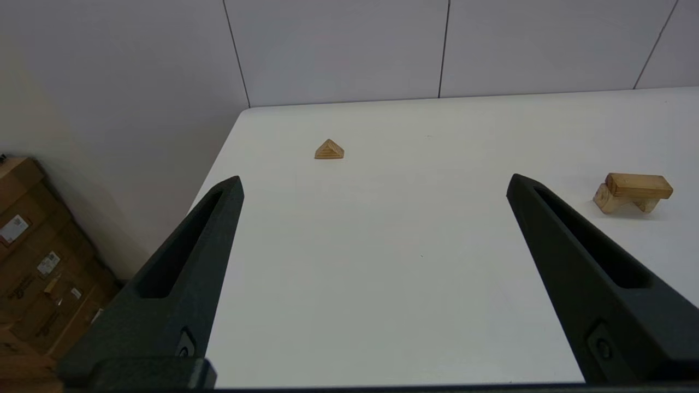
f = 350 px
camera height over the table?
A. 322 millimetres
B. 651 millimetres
A. 322 millimetres
